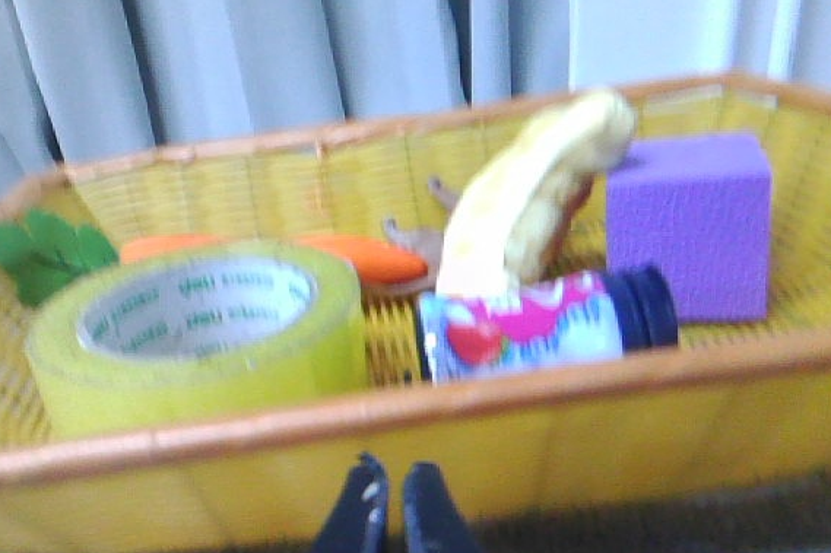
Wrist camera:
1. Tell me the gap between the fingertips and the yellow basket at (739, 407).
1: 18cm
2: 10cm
2: 10cm
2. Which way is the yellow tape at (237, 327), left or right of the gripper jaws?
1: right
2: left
2: left
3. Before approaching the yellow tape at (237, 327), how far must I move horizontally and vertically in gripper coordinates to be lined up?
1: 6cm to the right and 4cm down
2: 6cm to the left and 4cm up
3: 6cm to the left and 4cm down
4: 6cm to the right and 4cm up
3: 6cm to the left and 4cm down
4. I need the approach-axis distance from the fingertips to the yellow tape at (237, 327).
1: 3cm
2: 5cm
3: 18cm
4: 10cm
3: 18cm
